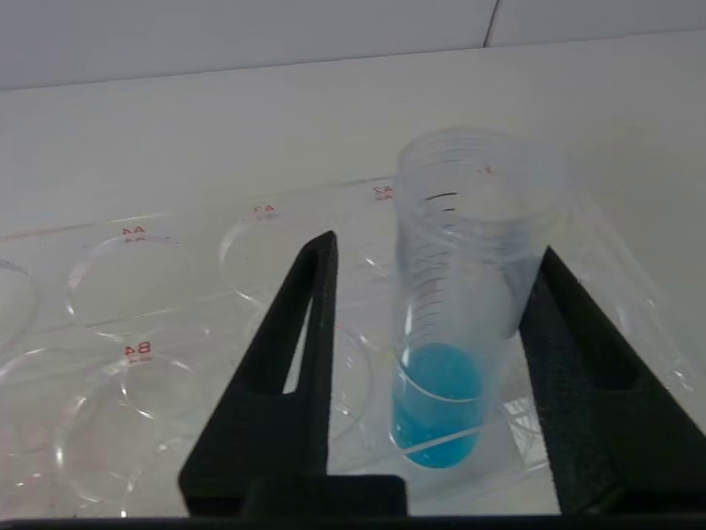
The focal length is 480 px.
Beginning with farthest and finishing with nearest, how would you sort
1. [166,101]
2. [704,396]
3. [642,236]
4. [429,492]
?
[166,101] → [642,236] → [704,396] → [429,492]

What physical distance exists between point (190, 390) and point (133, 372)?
0.025 meters

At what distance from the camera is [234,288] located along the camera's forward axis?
216 millimetres

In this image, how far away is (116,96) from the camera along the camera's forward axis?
287mm

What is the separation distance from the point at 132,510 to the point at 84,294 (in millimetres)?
95

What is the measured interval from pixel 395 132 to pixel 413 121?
1.6 cm

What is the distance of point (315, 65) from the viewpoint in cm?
31.2

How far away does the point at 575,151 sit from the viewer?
283 mm

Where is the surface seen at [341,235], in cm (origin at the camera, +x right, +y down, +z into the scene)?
(-0.5, -1.5, 23.6)

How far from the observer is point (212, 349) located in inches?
7.80

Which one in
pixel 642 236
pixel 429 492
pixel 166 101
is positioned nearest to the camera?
pixel 429 492

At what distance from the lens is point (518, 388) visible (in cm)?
19.4

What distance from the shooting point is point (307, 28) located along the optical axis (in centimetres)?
29.1

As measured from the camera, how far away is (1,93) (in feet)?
0.923

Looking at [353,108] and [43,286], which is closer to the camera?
[43,286]

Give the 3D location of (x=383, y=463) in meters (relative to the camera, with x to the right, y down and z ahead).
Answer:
(0.012, 0.074, 0.176)

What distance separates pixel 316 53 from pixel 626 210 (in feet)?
0.697

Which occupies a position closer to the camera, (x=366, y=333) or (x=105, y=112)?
(x=366, y=333)

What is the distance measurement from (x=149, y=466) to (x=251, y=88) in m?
0.219

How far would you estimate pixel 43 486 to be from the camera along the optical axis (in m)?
0.167

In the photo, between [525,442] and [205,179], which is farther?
[205,179]

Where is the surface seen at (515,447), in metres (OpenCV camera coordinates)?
(0.064, 0.071, 0.182)

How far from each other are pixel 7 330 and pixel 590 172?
0.995 feet
